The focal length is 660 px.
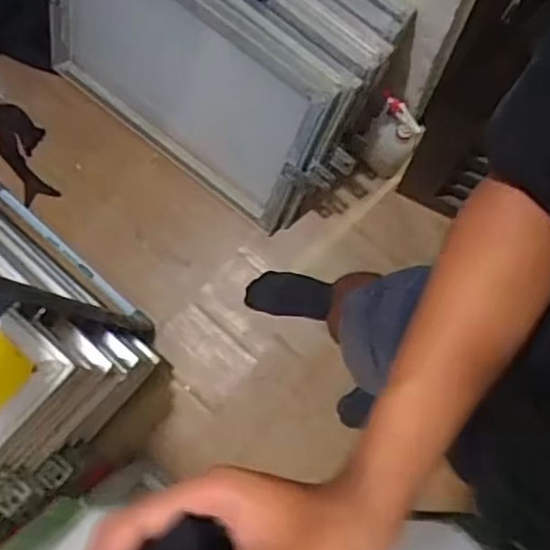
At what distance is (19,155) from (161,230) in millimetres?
373

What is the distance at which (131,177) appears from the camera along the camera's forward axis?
5.067ft

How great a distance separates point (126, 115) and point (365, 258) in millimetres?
656

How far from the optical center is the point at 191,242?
1549 millimetres

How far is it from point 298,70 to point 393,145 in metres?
0.391

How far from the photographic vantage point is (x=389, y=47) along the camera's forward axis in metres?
1.107

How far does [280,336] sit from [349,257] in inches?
9.65

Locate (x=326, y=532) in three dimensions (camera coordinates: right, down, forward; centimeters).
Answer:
(2.5, 12.2, 31.5)

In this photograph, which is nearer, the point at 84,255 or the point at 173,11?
the point at 173,11

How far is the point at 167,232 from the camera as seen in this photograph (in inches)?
60.95

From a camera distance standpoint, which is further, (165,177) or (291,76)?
(165,177)

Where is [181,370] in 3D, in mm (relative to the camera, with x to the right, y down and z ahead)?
(-207, 213, 1479)

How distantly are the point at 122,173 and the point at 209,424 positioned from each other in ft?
2.008

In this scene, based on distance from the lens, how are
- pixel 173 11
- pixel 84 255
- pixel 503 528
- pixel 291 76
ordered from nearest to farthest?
pixel 503 528 < pixel 291 76 < pixel 173 11 < pixel 84 255

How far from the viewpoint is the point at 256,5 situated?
3.649ft

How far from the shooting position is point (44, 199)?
5.003 ft

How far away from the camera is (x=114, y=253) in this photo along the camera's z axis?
1.532m

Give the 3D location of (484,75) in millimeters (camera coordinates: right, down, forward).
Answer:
(406, -387, 1256)

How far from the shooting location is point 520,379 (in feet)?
1.446

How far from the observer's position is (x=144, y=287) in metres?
1.541

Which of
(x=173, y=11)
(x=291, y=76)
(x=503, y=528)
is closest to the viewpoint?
(x=503, y=528)

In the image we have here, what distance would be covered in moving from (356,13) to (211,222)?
60.8cm
